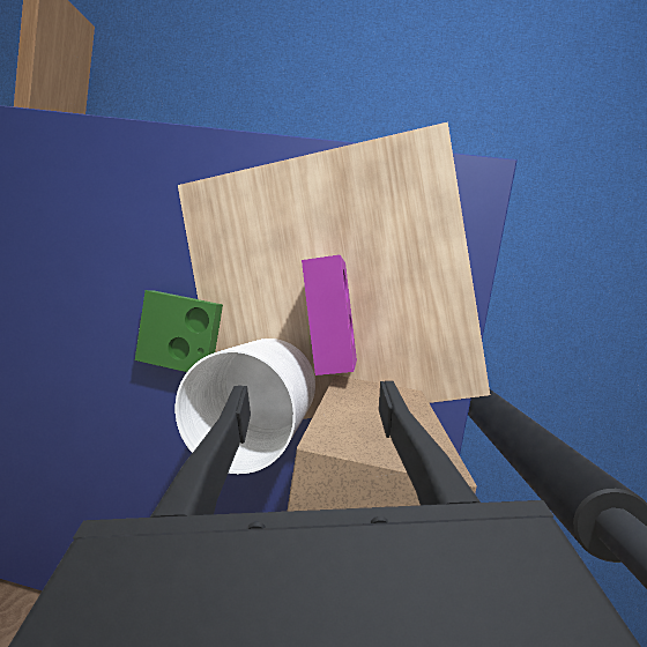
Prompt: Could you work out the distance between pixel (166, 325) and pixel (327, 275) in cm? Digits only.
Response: 24

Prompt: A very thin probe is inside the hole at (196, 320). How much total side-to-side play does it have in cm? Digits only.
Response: 3

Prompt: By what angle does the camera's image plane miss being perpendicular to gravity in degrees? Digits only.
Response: 8

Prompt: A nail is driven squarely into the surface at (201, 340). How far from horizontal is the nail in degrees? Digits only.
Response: 90

